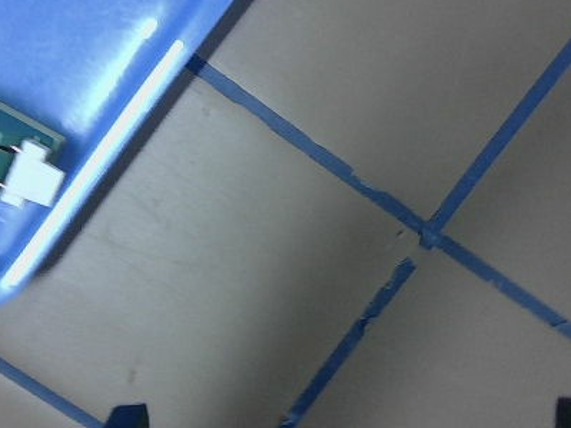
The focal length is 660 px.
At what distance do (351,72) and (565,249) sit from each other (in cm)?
17.6

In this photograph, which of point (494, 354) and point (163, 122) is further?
point (494, 354)

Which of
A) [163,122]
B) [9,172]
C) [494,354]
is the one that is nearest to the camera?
[9,172]

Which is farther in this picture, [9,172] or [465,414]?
[465,414]

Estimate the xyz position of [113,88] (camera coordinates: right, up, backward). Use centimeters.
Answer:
(-10.5, 7.7, -40.3)

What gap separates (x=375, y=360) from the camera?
0.44m

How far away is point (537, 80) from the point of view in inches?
15.57

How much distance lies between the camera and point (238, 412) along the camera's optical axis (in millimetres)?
451

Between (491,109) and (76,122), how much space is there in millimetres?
255

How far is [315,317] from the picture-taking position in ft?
1.42

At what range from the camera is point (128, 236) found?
0.43 m

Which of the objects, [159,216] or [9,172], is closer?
[9,172]

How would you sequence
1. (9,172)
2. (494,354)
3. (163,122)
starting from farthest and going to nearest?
(494,354) → (163,122) → (9,172)

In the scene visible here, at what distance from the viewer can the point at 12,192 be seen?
1.246 ft

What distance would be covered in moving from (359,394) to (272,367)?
0.06m

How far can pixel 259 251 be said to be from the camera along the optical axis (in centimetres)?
42.6

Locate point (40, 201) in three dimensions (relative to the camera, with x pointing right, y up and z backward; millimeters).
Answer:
(-141, 8, -384)

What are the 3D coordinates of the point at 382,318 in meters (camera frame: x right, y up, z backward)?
(0.063, -0.067, -0.433)

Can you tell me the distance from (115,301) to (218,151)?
120 mm

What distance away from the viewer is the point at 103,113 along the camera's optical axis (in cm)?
40.4

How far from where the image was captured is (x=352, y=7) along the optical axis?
390 millimetres

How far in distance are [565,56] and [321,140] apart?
0.509ft

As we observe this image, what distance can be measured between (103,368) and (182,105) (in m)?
0.18
